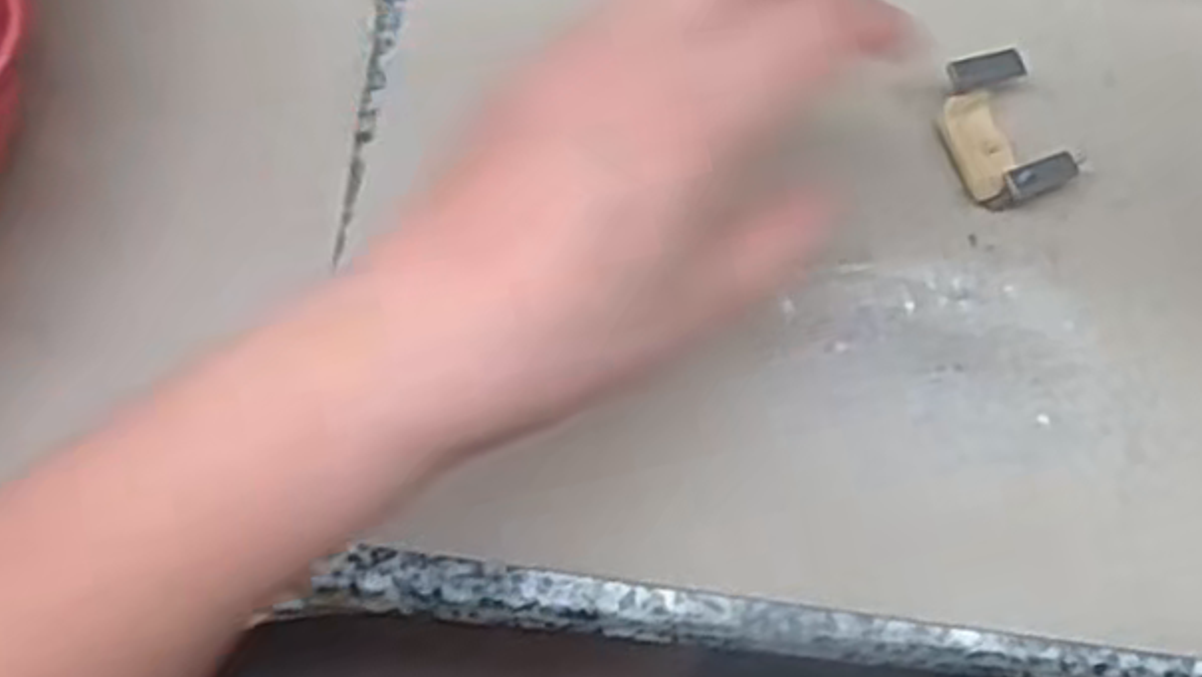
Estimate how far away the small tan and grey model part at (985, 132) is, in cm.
37.3
